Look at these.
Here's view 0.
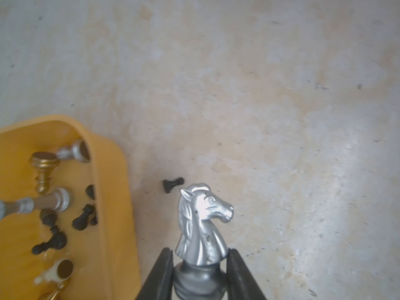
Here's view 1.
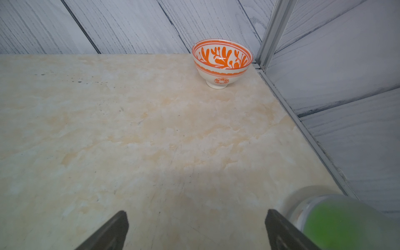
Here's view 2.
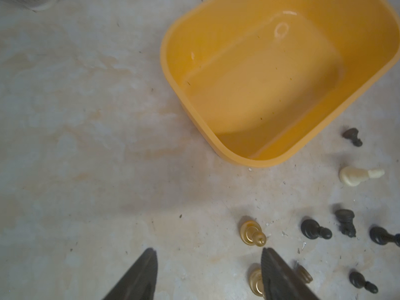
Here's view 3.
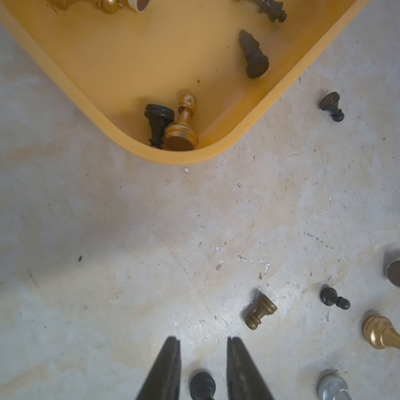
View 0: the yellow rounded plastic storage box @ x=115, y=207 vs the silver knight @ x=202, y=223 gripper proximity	silver knight
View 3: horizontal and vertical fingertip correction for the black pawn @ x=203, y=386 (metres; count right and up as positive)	(+0.01, -0.10)
